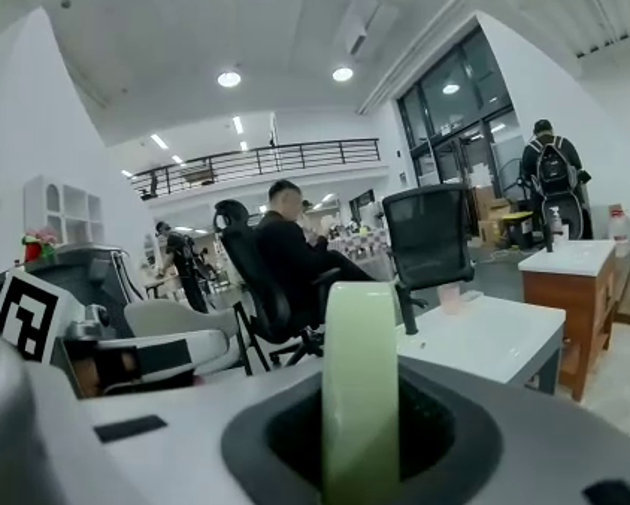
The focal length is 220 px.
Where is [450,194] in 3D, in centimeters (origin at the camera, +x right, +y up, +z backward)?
(72.0, 31.5, -104.1)

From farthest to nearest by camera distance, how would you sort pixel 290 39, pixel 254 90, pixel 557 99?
pixel 254 90, pixel 290 39, pixel 557 99

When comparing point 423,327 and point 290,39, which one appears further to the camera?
point 290,39

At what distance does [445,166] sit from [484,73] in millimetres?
2324

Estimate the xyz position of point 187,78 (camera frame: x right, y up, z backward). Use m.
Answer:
(-3.391, 4.142, -4.567)

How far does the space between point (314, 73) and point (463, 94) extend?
4.073m

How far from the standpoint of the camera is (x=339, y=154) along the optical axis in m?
6.448

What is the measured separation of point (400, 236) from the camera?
123.2 centimetres

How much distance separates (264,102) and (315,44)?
2.120 m

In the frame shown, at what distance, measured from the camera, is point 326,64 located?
5041 mm

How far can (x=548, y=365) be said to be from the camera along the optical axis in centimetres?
41.9

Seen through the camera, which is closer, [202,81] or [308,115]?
[202,81]

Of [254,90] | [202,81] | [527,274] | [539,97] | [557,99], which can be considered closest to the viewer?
[527,274]

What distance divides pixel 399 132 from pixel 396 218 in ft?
19.049

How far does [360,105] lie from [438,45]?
3.262 metres

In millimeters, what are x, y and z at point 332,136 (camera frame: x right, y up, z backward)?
(409, 3533, -6400)

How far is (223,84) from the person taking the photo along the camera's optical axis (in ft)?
15.284

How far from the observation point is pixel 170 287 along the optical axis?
351.9 centimetres

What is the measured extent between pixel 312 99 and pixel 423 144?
3.568 m

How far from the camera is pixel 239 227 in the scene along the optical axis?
1.133 metres

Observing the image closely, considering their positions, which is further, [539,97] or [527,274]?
[539,97]

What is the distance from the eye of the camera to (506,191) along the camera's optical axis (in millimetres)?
3036

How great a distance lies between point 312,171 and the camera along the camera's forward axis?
6239 mm
